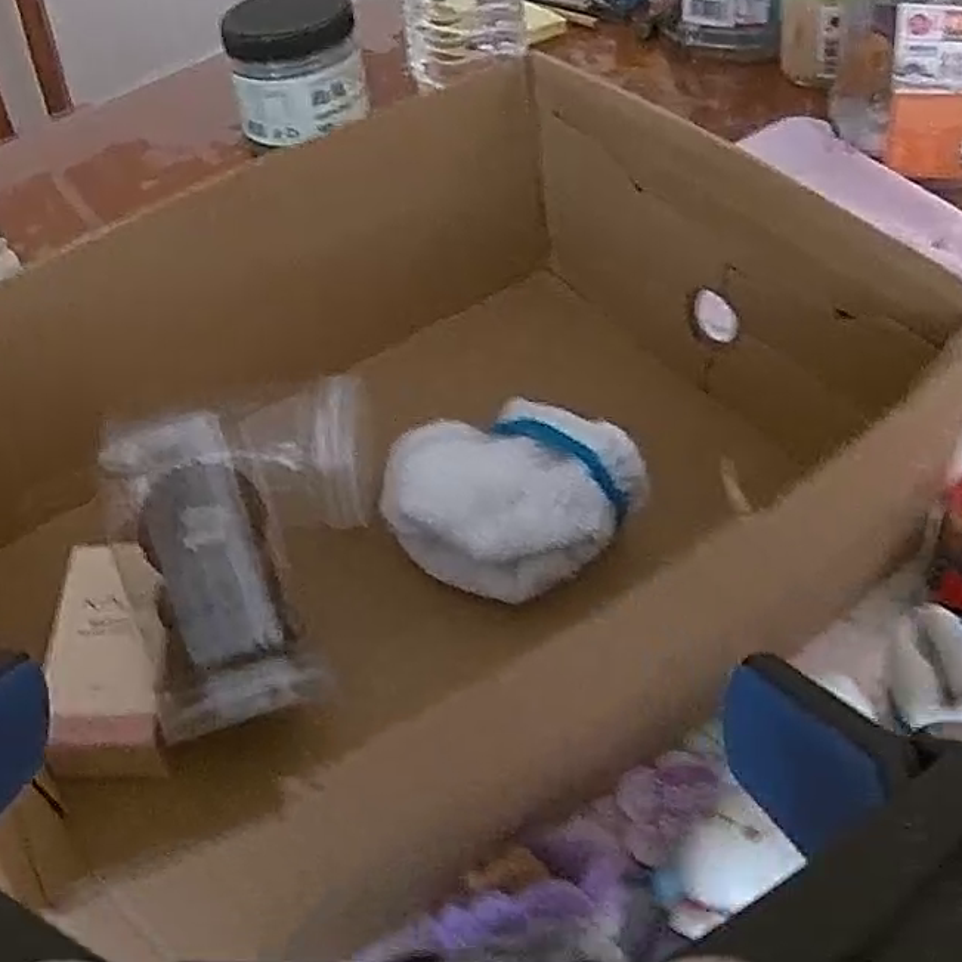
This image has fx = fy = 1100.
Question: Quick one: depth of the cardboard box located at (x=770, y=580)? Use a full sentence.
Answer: The cardboard box located at (x=770, y=580) is at a depth of 26.2 centimetres.

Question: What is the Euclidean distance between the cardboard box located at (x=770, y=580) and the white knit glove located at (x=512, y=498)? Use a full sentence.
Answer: Taking depth into account, the cardboard box located at (x=770, y=580) and the white knit glove located at (x=512, y=498) are 9.1 centimetres apart.

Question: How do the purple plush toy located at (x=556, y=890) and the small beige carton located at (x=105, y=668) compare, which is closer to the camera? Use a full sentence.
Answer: When the purple plush toy located at (x=556, y=890) and the small beige carton located at (x=105, y=668) are compared by distance to the camera, the closer is the purple plush toy.

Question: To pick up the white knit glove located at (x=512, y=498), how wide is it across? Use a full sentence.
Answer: A grasp on the white knit glove located at (x=512, y=498) requires a jaw opening of about 8.0 centimetres.

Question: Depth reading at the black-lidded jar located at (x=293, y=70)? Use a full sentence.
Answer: By my estimate, the black-lidded jar located at (x=293, y=70) is 54.7 centimetres from the camera.

